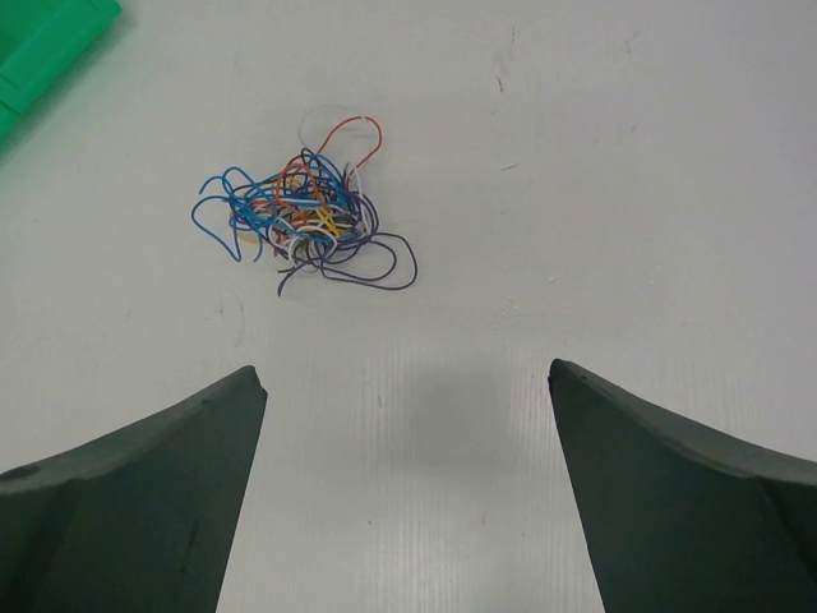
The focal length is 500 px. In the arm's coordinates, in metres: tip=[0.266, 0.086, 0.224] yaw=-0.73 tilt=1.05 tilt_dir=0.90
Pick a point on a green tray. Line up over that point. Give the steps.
Green tray: at (44, 32)
Going straight down, the gripper lands at: (440, 386)
Gap right in the picture ≈ -0.302 m
Gap up in the picture ≈ 0.273 m
Picture right, in the arm's axes = (cos(yaw), sin(yaw)) = (cos(-0.73), sin(-0.73)) = (0.745, -0.667)
Picture up, in the arm's axes = (-sin(yaw), cos(yaw)) = (0.667, 0.745)
Move = gap right × picture right + gap up × picture up = -0.302 × (0.745, -0.667) + 0.273 × (0.667, 0.745) = (-0.043, 0.405) m
New position = tip + move = (0.266, 0.086) + (-0.043, 0.405) = (0.223, 0.491) m
Distance to move = √((-0.043)² + 0.405²) = 0.407 m
Lined up to begin with (within 0.02 m)? 0.407 ≥ 0.02, so no
